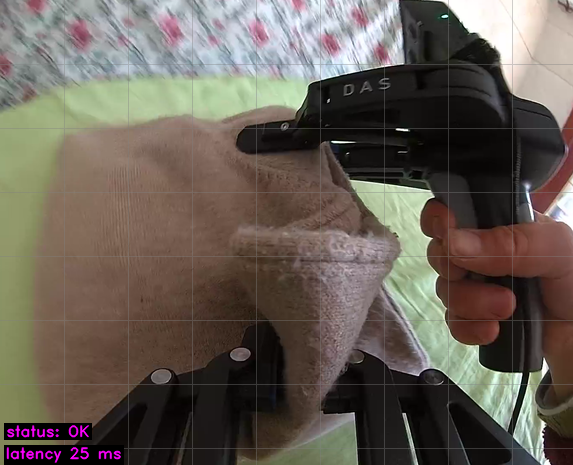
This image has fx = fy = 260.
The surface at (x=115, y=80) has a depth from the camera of 25.1 centimetres.
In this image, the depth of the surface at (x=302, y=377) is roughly 6.7 centimetres.
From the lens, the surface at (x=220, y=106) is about 29.9 centimetres away.
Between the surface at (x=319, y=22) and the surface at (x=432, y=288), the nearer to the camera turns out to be the surface at (x=432, y=288).
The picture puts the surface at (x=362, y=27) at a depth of 38.3 centimetres.
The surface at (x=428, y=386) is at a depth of 5.5 centimetres.
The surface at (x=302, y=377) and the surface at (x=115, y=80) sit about 39.3 centimetres from each other.
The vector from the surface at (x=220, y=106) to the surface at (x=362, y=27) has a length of 35.2 centimetres.
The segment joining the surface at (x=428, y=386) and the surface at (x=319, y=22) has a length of 51.3 centimetres.
